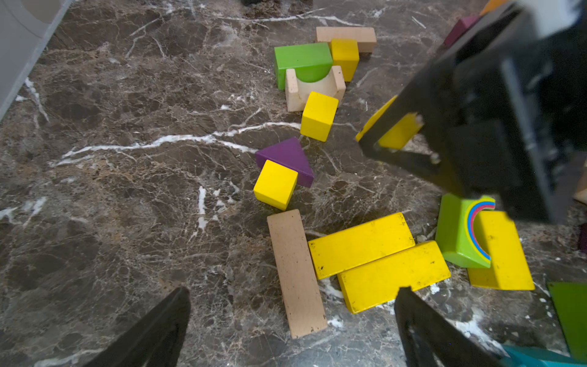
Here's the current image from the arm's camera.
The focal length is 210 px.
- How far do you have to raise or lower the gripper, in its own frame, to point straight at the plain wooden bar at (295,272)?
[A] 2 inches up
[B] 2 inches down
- [B]
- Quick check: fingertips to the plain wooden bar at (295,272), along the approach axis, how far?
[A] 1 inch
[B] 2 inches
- [B]
